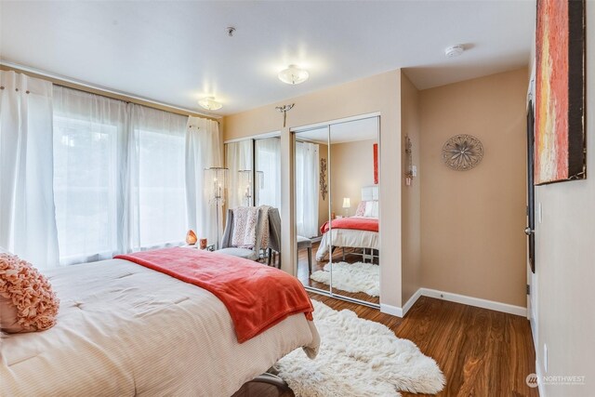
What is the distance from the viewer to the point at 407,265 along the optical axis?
9.64ft

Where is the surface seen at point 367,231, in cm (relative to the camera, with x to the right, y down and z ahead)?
(85, 40, 318)

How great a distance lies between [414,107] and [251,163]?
2409 millimetres

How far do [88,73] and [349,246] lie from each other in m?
3.51

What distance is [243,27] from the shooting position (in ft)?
6.69

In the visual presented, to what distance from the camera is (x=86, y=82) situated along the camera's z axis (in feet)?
9.83

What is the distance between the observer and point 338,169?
3.39 m

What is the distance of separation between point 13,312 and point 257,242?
105 inches

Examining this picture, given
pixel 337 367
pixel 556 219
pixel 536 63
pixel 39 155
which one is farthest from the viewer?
pixel 39 155

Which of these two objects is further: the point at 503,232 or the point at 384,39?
the point at 503,232

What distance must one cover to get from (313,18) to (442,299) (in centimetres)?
329

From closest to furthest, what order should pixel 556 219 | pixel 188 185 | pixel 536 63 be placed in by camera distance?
pixel 556 219 < pixel 536 63 < pixel 188 185

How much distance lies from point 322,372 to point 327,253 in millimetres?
1739

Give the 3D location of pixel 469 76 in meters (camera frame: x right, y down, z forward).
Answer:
(1.92, -1.36, 2.95)

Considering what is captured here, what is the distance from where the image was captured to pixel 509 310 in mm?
2803

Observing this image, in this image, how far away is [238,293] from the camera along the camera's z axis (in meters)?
1.53

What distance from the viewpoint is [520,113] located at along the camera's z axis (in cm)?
275

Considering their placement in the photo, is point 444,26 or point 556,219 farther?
point 444,26

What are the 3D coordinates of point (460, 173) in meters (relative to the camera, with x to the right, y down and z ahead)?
(1.92, -0.29, 3.10)

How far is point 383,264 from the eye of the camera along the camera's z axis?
289 cm

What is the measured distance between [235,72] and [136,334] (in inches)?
101

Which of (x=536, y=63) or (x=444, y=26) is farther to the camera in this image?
(x=444, y=26)

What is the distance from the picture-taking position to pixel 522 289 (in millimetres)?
2742
